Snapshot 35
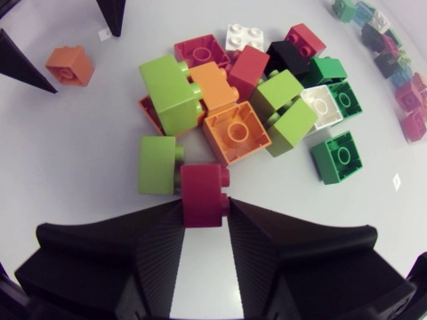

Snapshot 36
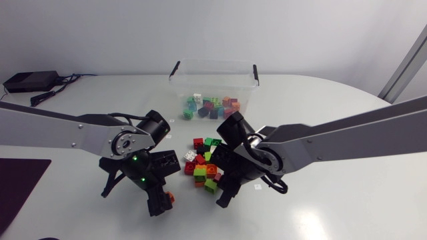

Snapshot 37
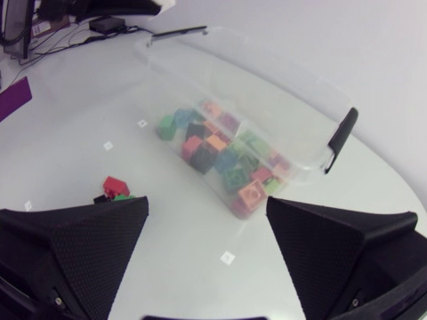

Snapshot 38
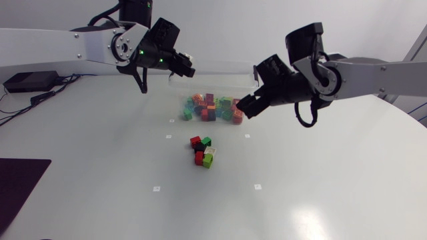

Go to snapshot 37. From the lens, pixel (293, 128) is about 31.5 centimetres away.
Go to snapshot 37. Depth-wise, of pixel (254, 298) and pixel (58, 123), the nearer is pixel (254, 298).
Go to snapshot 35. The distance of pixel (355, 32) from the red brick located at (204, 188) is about 27.8 centimetres.
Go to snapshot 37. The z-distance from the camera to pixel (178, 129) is 28.5 centimetres.
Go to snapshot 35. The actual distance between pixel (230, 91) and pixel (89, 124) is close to 10.8 centimetres.
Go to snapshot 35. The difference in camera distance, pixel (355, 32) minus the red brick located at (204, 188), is 8.3 centimetres.
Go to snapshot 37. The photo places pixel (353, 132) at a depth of 47.4 centimetres.
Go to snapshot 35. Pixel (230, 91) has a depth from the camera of 11.5 centimetres.
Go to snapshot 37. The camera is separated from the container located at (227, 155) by 22.6 centimetres.
